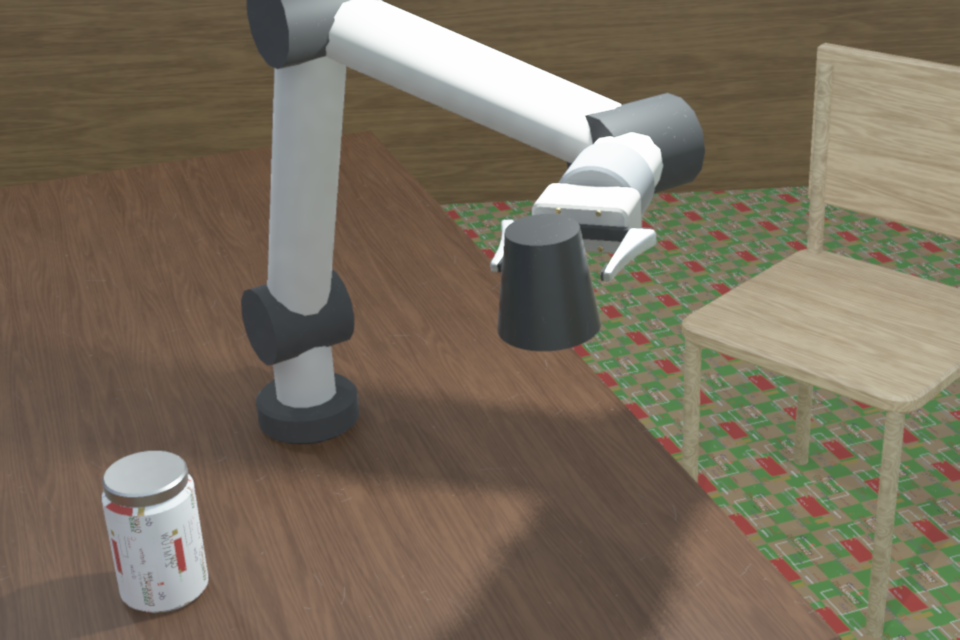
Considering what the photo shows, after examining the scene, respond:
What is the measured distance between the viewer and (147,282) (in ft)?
6.441

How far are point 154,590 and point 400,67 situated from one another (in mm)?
522

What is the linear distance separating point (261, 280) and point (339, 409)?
0.448 m

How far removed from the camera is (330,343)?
1.545 m

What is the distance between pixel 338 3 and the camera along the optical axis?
127.1 centimetres

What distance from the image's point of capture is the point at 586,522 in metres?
1.401

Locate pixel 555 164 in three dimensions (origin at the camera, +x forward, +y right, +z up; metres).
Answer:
(4.131, 0.220, 0.453)

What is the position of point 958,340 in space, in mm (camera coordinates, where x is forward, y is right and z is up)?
(2307, 778, -33)

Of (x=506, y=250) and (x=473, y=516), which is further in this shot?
(x=473, y=516)

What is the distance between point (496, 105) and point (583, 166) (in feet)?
0.438

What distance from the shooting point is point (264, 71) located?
13.078 ft

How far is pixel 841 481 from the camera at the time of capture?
9.119 feet

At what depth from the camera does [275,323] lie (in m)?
1.488

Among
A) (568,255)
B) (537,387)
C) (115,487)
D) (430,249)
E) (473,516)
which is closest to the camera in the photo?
(568,255)

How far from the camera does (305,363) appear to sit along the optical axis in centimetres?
153.7

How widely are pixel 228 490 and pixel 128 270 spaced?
623 mm

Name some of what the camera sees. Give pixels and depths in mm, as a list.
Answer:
- cup (546, 285): 1047 mm

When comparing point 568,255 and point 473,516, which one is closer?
point 568,255
